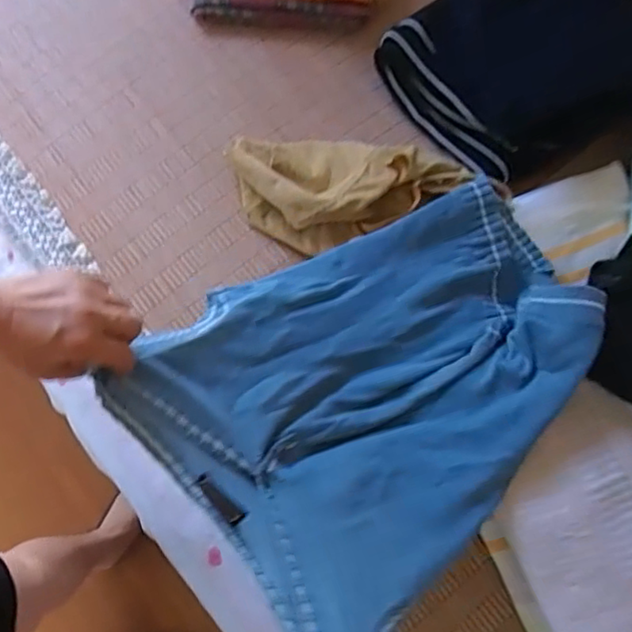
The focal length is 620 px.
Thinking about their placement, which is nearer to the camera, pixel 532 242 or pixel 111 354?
pixel 111 354

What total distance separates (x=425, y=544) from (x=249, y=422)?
0.609 feet

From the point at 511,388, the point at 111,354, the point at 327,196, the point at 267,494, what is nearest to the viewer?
the point at 111,354

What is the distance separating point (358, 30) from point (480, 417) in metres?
0.496

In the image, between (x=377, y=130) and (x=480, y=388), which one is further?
(x=377, y=130)

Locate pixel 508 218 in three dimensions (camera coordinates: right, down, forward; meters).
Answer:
(0.202, -0.104, 0.691)

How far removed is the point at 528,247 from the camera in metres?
0.697

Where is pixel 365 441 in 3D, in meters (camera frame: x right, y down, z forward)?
(0.045, 0.119, 0.598)

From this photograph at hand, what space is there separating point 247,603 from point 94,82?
0.641 metres

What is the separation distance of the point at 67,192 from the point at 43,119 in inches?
4.21

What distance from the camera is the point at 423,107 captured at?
764 millimetres

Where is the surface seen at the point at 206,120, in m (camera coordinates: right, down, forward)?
(-0.136, -0.240, 0.753)

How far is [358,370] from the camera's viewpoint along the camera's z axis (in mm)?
628

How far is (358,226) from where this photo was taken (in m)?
0.701

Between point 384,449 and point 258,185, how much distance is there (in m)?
0.317

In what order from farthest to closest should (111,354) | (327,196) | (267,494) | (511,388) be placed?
1. (327,196)
2. (511,388)
3. (267,494)
4. (111,354)

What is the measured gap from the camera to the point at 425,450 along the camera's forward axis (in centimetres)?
60.4

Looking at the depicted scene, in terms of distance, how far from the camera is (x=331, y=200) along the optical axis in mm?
681

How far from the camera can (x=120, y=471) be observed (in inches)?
26.81

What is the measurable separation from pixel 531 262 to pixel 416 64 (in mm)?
277

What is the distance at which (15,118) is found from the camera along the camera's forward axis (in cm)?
72.7

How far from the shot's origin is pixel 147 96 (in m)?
0.754

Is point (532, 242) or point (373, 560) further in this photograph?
point (532, 242)
